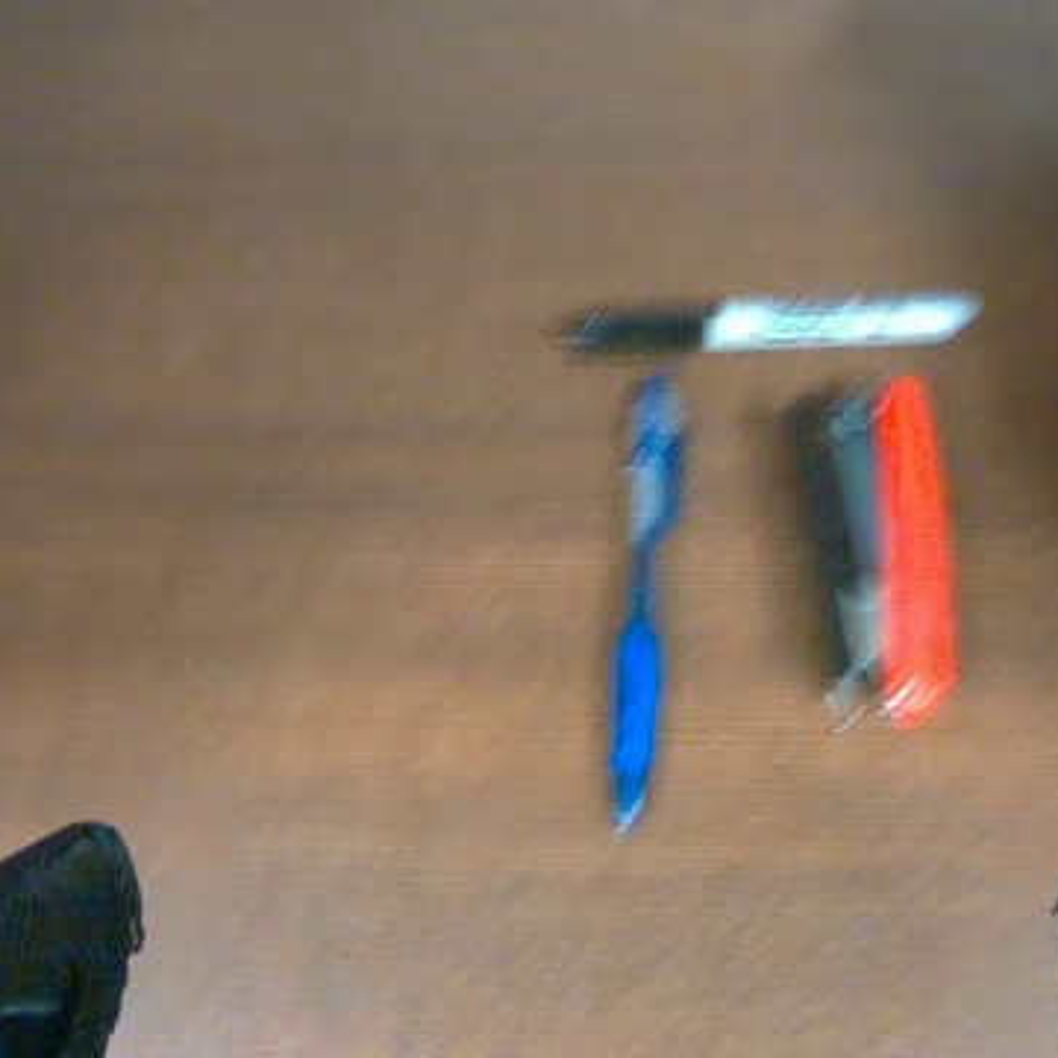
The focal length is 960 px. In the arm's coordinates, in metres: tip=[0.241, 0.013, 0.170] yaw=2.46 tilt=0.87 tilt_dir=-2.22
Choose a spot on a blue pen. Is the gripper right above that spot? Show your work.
Blue pen: pixel (656, 456)
Spot straight below the gripper: (634, 919)
Error right in the picture ≈ 0.008 m
Error up in the picture ≈ 0.138 m
Picture right, in the arm's axes = (cos(yaw), sin(yaw)) = (cos(2.46), sin(2.46)) = (-0.777, 0.630)
Picture up, in the arm's axes = (-sin(yaw), cos(yaw)) = (-0.630, -0.777)
Move = error right × picture right + error up × picture up = 0.008 × (-0.777, 0.630) + 0.138 × (-0.630, -0.777) = (-0.093, -0.102) m
Target = tip + move = (0.241, 0.013) + (-0.093, -0.102) = (0.148, -0.089) m
Length of the move = √((-0.093)² + (-0.102)²) = 0.138 m
Lined up (within 0.02 m)? 0.138 ≥ 0.02, so no
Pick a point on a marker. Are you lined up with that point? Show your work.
Marker: pixel (747, 324)
Spot straight below the gripper: (634, 919)
Error right in the picture ≈ 0.039 m
Error up in the picture ≈ 0.187 m
Picture right, in the arm's axes = (cos(yaw), sin(yaw)) = (cos(2.46), sin(2.46)) = (-0.777, 0.630)
Picture up, in the arm's axes = (-sin(yaw), cos(yaw)) = (-0.630, -0.777)
Move = error right × picture right + error up × picture up = 0.039 × (-0.777, 0.630) + 0.187 × (-0.630, -0.777) = (-0.148, -0.121) m
Target = tip + move = (0.241, 0.013) + (-0.148, -0.121) = (0.093, -0.108) m
Length of the move = √((-0.148)² + (-0.121)²) = 0.191 m
Lined up (within 0.02 m)? 0.191 ≥ 0.02, so no
